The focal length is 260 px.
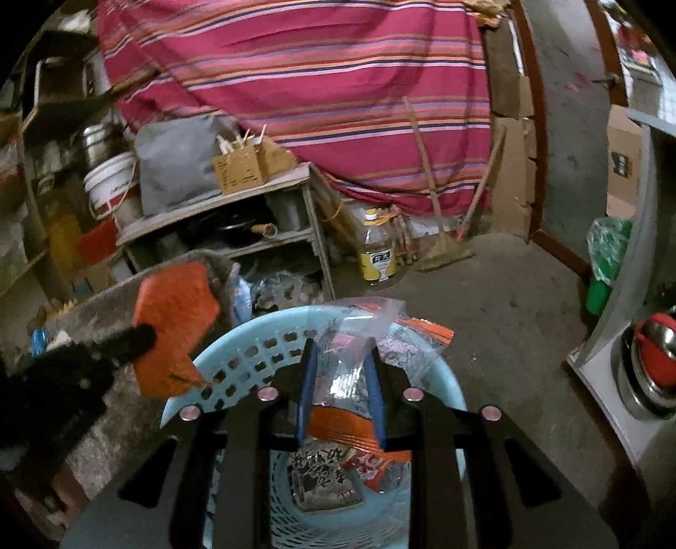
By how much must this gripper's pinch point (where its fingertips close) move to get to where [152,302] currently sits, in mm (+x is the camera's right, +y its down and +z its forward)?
(-124, -20, 10)

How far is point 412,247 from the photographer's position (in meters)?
1.270

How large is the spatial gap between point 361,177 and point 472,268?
0.686 metres

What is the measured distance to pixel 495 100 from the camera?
98.3 centimetres

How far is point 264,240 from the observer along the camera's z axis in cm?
87.5

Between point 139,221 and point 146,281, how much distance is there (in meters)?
1.113

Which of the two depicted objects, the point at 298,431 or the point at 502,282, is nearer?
the point at 298,431

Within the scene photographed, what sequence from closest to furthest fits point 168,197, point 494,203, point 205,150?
point 205,150
point 168,197
point 494,203

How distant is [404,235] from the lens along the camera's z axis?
1.229 m

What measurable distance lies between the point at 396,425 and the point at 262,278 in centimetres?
103.2

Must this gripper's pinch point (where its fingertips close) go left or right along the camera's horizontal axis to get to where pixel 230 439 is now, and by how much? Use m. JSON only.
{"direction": "left", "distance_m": 0.029}

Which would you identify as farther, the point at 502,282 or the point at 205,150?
the point at 502,282

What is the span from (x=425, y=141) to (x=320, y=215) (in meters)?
0.633

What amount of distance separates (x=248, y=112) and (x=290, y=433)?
118.6 cm

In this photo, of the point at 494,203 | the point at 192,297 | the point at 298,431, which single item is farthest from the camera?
the point at 494,203

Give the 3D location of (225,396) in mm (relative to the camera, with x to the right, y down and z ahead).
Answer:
(-124, 131, 244)

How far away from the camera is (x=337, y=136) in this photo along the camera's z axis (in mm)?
1026

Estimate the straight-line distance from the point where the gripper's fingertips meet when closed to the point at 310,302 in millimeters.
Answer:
957

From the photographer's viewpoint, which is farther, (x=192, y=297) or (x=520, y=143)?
(x=520, y=143)

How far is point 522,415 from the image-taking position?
0.531m

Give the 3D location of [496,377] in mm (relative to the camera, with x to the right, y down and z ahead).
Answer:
(491, 314, 663)

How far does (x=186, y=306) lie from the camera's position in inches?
6.16

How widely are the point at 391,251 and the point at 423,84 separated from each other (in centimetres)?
84.0

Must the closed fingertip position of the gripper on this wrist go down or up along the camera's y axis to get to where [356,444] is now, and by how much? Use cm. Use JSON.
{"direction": "down", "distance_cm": 3.7}

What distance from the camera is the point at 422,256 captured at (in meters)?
1.231

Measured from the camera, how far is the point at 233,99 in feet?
2.807

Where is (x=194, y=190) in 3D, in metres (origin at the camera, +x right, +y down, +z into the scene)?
(-0.512, -0.308, 0.783)
